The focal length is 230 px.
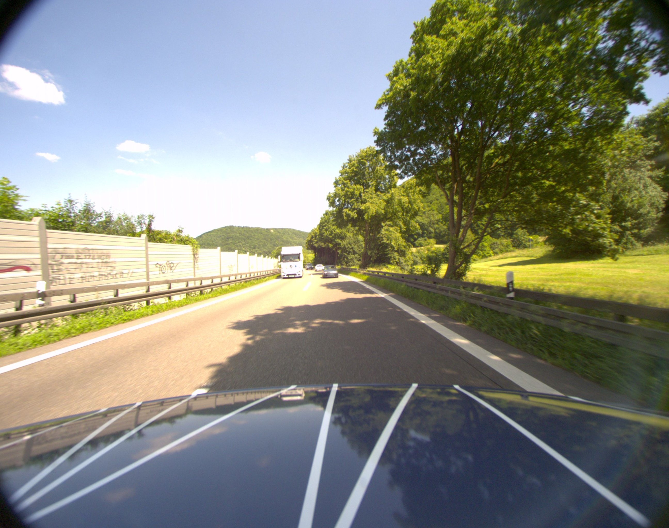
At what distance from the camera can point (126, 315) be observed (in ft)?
26.5

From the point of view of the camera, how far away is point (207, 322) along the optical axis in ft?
24.3

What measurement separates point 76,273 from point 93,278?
60cm

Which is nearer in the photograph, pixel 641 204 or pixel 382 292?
pixel 382 292

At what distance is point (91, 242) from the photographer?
28.3ft

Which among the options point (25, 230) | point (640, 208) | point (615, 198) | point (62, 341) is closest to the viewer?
point (62, 341)

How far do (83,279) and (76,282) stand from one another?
22 centimetres

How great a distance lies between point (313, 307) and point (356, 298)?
2.55 metres

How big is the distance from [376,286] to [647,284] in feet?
44.0

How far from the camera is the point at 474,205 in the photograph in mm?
11393

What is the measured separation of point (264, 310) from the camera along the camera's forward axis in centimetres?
911

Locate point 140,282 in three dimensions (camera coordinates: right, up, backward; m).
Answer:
(-9.02, -0.72, -10.83)

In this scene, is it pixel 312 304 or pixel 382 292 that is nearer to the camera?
pixel 312 304

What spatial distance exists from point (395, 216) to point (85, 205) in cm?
2870

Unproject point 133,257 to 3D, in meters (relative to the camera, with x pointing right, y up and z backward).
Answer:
(-9.00, 0.40, -10.48)

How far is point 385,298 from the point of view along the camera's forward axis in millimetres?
10315

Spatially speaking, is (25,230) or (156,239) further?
(156,239)

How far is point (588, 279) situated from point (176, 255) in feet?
83.8

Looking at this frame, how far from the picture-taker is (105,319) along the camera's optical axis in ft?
23.6

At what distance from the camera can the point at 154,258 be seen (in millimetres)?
11711

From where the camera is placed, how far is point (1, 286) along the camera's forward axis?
6.25 meters

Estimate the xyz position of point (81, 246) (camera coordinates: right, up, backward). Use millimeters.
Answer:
(-8930, 691, -8259)

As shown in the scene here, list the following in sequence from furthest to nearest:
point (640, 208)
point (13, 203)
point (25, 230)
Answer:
point (640, 208) > point (13, 203) > point (25, 230)
